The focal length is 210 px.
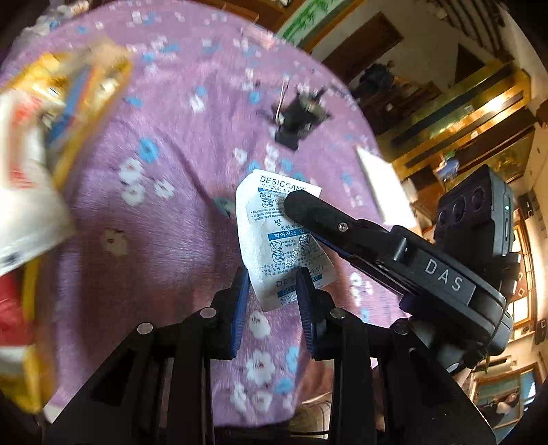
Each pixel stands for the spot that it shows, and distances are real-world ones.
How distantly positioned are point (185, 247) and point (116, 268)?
0.187 ft

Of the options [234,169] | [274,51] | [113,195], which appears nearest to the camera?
[113,195]

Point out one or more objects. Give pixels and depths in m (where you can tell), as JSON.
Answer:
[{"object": "purple flowered tablecloth", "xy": [164, 240], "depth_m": 0.145}, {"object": "white desiccant packet", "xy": [274, 236], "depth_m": 0.134}, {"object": "yellow box", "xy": [79, 113]}]

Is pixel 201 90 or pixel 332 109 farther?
pixel 332 109

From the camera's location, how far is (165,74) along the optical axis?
19.9 centimetres

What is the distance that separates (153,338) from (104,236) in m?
0.100

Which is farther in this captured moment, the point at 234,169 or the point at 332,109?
the point at 332,109

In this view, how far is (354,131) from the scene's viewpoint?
47.8 cm

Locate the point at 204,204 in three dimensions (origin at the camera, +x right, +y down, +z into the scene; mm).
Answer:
(-57, -17, 175)

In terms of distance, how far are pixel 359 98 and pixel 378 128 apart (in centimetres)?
86.7

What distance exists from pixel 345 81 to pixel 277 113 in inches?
184.32

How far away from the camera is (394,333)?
0.063 m

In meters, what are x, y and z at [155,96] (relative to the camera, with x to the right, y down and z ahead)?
(-0.132, -0.145, 0.181)

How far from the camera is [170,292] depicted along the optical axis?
13.2cm

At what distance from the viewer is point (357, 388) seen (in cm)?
4.2

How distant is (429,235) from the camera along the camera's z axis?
2742mm

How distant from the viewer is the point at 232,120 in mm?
234

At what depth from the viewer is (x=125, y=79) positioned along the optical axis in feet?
0.414
